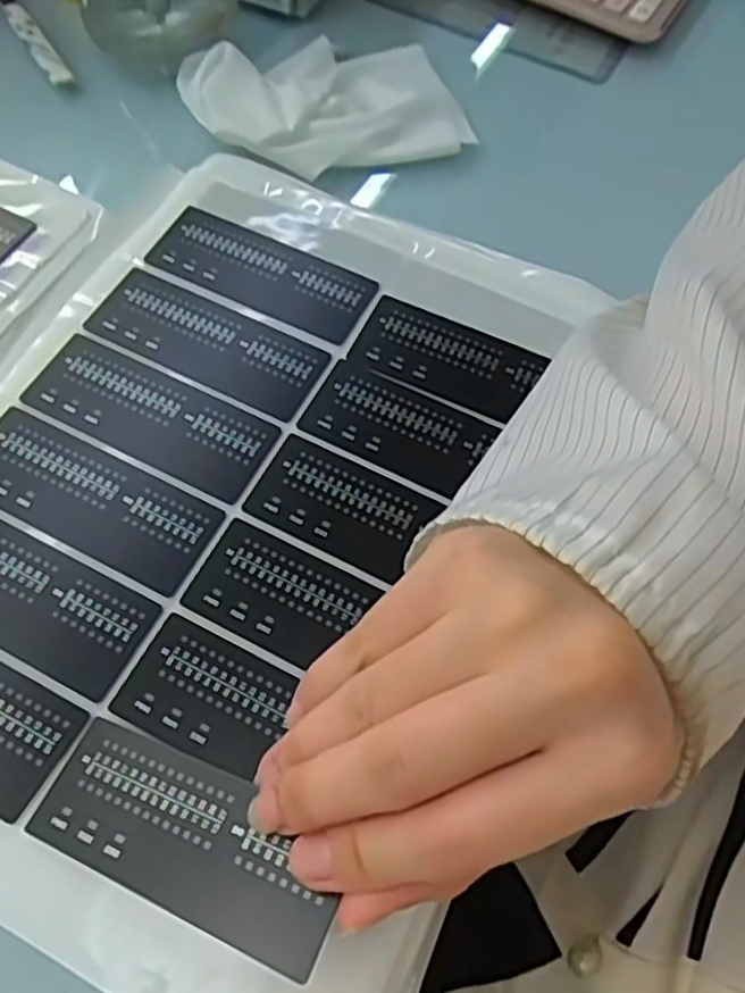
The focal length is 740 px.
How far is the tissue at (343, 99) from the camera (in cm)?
40.1
